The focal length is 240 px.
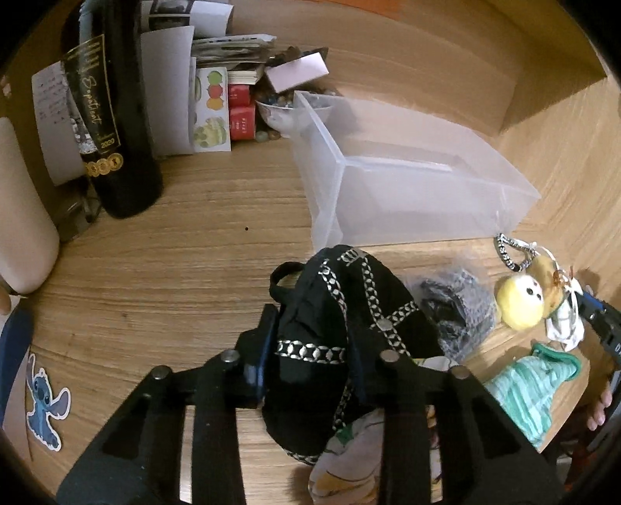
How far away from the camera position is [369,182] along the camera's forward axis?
0.12 m

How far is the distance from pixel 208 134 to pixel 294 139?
0.332 feet

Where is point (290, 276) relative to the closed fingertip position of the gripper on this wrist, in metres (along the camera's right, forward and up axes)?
(-0.012, 0.023, 0.018)

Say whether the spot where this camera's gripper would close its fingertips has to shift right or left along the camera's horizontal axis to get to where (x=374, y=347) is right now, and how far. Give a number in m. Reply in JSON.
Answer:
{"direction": "right", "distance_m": 0.025}

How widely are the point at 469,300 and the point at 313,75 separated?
0.28 m

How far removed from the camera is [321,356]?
0.09m

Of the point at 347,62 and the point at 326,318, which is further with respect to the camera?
the point at 347,62

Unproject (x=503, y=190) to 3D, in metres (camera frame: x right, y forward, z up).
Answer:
(0.162, 0.146, 0.051)

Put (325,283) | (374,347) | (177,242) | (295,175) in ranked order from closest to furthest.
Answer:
(374,347), (325,283), (177,242), (295,175)

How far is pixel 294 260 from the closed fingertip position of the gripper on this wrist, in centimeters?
4.5

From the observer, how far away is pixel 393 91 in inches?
12.31

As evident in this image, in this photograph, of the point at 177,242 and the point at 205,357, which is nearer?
the point at 205,357

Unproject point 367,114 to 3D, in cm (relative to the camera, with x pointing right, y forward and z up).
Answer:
(6.6, 23.3, 15.5)

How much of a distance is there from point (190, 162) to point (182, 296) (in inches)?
6.75

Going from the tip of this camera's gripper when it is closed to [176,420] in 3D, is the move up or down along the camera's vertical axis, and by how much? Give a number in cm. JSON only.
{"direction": "down", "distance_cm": 1.7}

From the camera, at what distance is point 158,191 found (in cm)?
18.9

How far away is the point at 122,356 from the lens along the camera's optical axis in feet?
0.33

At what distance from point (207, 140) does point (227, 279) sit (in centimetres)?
18.8

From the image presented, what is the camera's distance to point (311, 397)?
83 mm

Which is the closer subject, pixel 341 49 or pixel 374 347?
pixel 374 347

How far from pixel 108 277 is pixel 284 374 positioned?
15.0 cm

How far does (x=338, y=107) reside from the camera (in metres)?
0.22

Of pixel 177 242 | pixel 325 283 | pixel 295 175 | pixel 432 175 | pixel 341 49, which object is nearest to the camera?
pixel 325 283

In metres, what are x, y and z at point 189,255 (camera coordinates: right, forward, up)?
(-0.085, 0.154, -0.003)

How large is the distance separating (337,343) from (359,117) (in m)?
0.24

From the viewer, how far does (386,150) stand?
274mm

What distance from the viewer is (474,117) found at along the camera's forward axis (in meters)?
0.34
